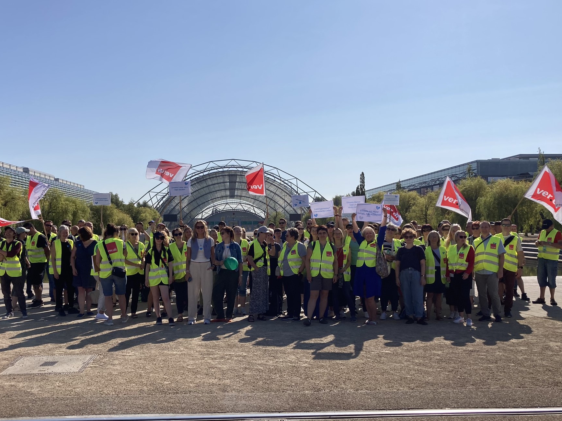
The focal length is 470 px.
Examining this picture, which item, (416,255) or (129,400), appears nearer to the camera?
(129,400)

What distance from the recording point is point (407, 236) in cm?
868

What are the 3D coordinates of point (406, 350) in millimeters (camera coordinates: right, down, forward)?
(1745, 1959, 6655)

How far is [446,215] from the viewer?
4310 centimetres

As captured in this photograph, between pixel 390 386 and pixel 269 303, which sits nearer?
pixel 390 386

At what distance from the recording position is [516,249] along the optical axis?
10.3 meters

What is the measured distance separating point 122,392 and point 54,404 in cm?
65

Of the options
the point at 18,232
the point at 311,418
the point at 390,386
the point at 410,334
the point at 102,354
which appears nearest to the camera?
the point at 311,418

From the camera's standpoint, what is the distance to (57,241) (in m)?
9.99

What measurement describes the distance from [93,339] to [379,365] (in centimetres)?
437

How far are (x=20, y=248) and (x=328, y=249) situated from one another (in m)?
5.97

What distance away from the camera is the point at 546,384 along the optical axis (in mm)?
5152

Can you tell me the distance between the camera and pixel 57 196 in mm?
46461

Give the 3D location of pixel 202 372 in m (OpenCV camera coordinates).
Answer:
(-0.92, 1.92, 5.58)

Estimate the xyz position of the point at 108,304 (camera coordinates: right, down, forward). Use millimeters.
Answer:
(-3154, 1717, 8626)

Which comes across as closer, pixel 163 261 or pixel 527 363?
pixel 527 363

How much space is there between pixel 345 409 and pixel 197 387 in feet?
5.34

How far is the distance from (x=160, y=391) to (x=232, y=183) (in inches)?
2664

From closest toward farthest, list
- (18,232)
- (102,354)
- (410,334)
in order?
1. (102,354)
2. (410,334)
3. (18,232)

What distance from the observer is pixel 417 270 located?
8780 millimetres

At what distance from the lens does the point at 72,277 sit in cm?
990

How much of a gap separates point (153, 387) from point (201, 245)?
398 centimetres

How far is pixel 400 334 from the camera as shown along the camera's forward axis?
781cm
